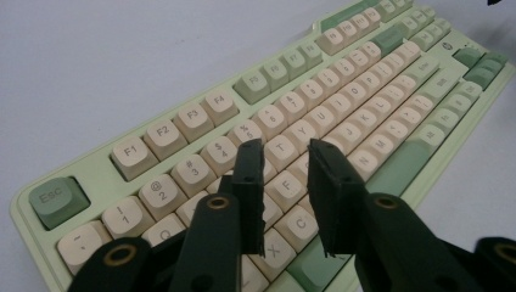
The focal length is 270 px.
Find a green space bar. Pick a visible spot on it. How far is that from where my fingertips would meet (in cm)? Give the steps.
Where the fingertips would meet: pixel (280, 163), depth ≈ 11.4 cm
Green space bar: pixel (391, 179), depth ≈ 15.3 cm
Ahead = object depth - fingertip depth = 15.3 - 11.4 = 3.9 cm
Right of the fingertips ≈ 6.8 cm
Down from the fingertips ≈ 1.2 cm
Total distance = sqrt(ahead^2 + right^2 + down^2) = sqrt(3.9^2 + 6.8^2 + 1.2^2) = 7.9 cm
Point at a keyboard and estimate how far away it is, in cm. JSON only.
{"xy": [383, 86], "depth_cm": 20.2}
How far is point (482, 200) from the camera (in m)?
0.184
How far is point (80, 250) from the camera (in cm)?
11.0
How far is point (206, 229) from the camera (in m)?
0.063
